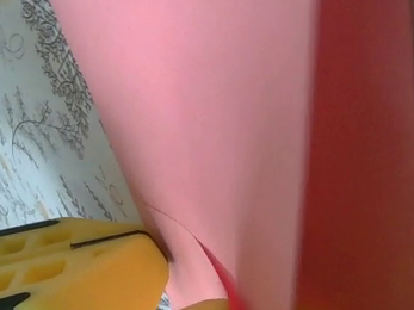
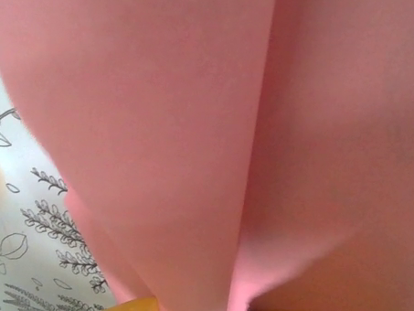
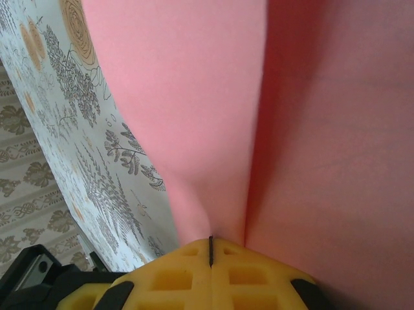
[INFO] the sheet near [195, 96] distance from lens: 73mm
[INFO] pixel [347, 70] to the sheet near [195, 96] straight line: 43mm
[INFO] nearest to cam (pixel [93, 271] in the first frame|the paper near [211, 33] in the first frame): The paper near [211, 33] in the first frame
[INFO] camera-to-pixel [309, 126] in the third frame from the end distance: 66mm
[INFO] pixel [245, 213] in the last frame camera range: 76mm
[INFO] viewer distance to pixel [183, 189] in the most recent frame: 96mm
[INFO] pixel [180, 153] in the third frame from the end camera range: 103mm
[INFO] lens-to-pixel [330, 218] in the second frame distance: 66mm
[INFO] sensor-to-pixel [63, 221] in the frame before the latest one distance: 100mm
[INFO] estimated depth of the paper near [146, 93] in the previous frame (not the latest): 72mm
